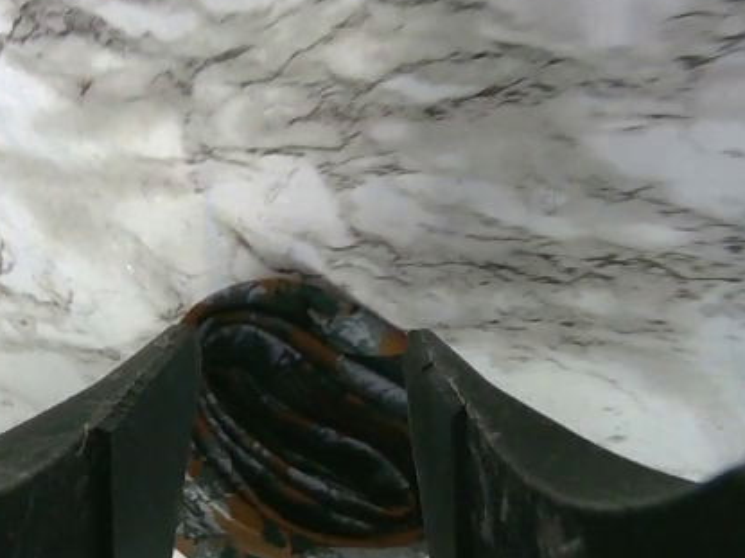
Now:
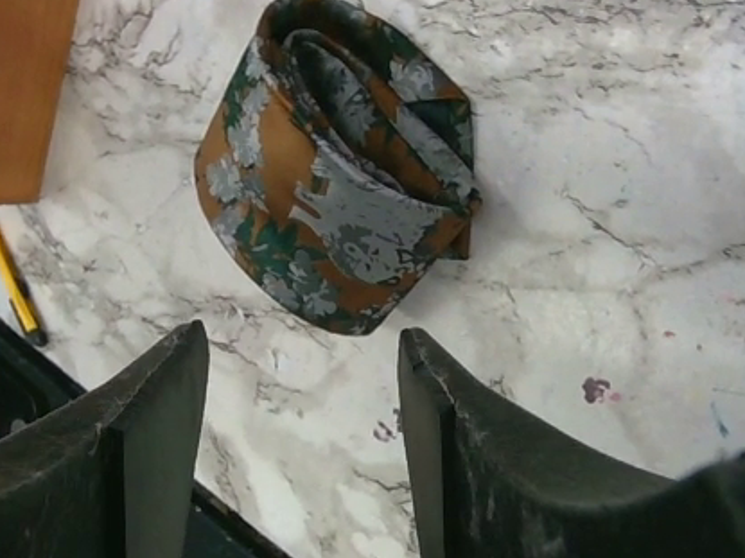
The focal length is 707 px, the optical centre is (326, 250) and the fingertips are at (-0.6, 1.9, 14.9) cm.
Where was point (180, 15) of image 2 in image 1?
out of view
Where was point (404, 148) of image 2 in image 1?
[360, 402]
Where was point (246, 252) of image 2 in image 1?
out of view
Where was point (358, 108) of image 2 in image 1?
[289, 371]
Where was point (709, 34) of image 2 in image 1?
[698, 306]
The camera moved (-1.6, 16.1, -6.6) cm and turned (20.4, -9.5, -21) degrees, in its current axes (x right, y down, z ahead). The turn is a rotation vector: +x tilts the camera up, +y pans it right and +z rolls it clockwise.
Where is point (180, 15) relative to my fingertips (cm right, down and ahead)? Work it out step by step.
Same point in image 1: out of view, so can't triangulate
Estimated depth ~ 33.7 cm
Right of the camera = (x - centre x) * depth / focal length = (180 - 326) * 33.7 / 707 = -7.0 cm
Down from the camera = (y - centre y) * depth / focal length = (15 - 250) * 33.7 / 707 = -11.2 cm
From the fingertips = (right, down, depth) - fingertips = (-7.0, -11.2, 33.7) - (-0.6, 1.9, 14.9) = (-6.4, -13.1, 18.8) cm
Between the fingers? no
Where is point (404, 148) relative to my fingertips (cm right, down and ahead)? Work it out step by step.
Same point in image 1: (360, 402)
Lens distortion: small
With the camera's turn undone = (360, 402) rotated by (-20.4, 9.5, 21) degrees = (374, 727)
Disparity in y = 727 - 148 = 579 px
Pixels from centre = 727 - 250 = 477 px
Depth = (focal length * move down - pixels from centre * move ahead) / disparity = (707 * 16.1 - 477 * (-6.6)) / 579 = (11382.7 - (-3148.2)) / 579 = 14530.9 / 579 = 25.1 cm
Right of the camera = (x - centre x) * depth / focal length = (404 - 326) * 25.1 / 707 = 2.8 cm
Down from the camera = (y - centre y) * depth / focal length = (148 - 250) * 25.1 / 707 = -3.6 cm
From the fingertips = (right, down, depth) - fingertips = (2.8, -3.6, 25.1) - (-0.6, 1.9, 14.9) = (3.4, -5.5, 10.2) cm
Between the fingers? no
